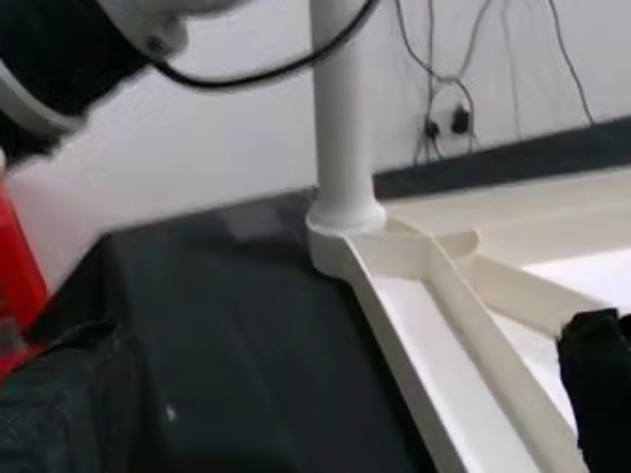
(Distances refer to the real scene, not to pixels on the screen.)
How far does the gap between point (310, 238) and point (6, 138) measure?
0.950 feet

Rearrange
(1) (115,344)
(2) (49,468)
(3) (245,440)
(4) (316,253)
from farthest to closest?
(4) (316,253)
(3) (245,440)
(1) (115,344)
(2) (49,468)

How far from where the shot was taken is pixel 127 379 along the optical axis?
10.0 cm

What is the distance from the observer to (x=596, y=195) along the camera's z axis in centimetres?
55.2

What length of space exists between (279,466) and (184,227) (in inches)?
10.37

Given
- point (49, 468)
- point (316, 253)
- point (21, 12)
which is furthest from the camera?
point (316, 253)

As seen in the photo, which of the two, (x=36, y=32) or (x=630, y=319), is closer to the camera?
(x=630, y=319)

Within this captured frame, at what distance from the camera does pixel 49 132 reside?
0.850ft

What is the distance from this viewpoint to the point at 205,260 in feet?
1.75

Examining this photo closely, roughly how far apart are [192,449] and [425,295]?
0.575 feet

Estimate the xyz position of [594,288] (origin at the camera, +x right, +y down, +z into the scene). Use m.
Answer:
(0.180, 0.034, 0.489)

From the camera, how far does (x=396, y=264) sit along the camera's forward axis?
0.49m

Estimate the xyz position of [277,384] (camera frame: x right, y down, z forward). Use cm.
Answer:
(-2.2, 8.3, 41.4)

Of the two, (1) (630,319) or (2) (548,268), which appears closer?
(1) (630,319)

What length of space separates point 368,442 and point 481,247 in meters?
0.18

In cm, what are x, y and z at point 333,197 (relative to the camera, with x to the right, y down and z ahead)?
(1.1, -2.7, 52.8)

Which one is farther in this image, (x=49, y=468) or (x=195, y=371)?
(x=195, y=371)

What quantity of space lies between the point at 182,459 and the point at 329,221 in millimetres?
216

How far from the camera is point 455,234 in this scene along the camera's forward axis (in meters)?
0.50

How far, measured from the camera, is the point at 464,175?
645mm

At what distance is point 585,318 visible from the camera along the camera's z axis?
4.04 inches

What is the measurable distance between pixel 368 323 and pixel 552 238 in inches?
6.00

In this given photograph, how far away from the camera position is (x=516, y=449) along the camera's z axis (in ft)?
1.13
